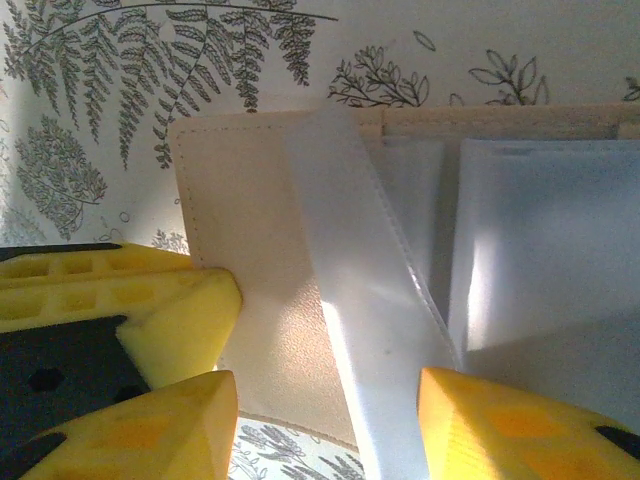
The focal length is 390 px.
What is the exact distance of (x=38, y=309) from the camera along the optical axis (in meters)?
0.091

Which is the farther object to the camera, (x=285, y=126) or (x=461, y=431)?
(x=285, y=126)

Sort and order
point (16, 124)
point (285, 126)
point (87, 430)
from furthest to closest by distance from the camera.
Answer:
point (16, 124) > point (285, 126) > point (87, 430)

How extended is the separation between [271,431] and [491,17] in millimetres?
150

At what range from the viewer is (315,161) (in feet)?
0.302

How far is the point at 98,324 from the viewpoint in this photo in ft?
0.278

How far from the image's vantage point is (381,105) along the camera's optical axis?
0.088 meters

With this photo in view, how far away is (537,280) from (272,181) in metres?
0.066

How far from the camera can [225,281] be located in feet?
0.374

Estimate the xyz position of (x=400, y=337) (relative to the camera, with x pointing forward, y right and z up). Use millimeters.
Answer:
(96, 19, -24)

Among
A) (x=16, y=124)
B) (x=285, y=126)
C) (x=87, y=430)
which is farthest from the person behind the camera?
(x=16, y=124)

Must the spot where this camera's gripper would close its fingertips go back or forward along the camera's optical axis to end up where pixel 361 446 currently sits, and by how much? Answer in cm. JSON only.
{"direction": "forward", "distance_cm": 2.3}

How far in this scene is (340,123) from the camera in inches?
3.42

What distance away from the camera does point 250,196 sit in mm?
106

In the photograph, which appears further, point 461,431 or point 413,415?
point 413,415

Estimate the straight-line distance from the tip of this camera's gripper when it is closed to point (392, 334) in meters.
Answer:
0.020

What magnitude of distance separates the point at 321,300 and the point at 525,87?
0.226ft

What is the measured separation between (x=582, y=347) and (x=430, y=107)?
0.189 feet

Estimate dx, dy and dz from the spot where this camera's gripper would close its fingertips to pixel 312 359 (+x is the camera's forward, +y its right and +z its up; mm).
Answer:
(26, -4, -1)

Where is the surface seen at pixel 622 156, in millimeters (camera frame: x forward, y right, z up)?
(66, 51, 14)

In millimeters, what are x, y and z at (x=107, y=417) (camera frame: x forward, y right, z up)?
(70, -39, -32)

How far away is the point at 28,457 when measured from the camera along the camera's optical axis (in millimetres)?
59

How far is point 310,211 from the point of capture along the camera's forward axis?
0.097 meters

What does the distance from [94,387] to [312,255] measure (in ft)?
0.191

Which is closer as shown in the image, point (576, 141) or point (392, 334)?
point (576, 141)

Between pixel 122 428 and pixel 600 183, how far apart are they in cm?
9.5

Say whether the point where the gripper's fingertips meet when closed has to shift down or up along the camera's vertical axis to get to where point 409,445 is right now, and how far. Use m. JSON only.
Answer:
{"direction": "down", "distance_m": 0.021}
